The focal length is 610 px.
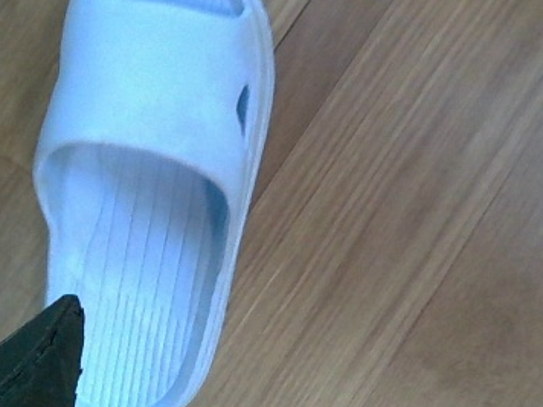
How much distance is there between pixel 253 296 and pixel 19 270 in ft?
0.38

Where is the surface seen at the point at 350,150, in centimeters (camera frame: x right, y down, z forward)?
(4.0, -2.7, 31.0)

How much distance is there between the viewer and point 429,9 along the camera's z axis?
0.31 m

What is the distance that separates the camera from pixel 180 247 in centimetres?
29.1

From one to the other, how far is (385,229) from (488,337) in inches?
3.10

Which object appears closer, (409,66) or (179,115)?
(179,115)

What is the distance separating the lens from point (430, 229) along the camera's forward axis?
12.36 inches

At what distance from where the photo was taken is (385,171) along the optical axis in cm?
31.2

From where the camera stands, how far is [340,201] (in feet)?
1.02

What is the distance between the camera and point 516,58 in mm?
315

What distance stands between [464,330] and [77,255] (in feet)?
0.64

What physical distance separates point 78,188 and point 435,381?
0.20 m

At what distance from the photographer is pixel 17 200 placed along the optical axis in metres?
0.29

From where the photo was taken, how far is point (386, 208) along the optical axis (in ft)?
1.02

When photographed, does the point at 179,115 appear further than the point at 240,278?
No

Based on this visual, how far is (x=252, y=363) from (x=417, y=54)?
0.18 m

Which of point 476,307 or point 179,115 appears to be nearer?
point 179,115

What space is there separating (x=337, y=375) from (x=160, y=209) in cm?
12.2

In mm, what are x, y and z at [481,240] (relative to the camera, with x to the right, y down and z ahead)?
(110, 19, 315)

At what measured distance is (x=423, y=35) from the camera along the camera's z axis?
0.31 metres

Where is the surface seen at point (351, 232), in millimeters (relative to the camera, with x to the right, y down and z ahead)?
(41, 15, 311)
